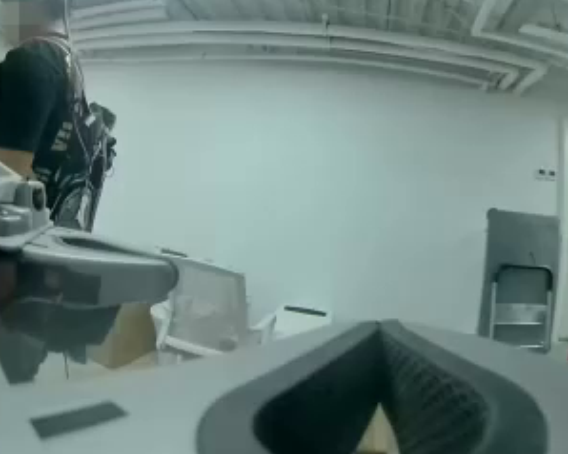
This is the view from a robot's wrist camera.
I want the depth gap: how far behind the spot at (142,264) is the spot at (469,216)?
6 ft.
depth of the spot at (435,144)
7 ft.
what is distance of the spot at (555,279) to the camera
5 ft.
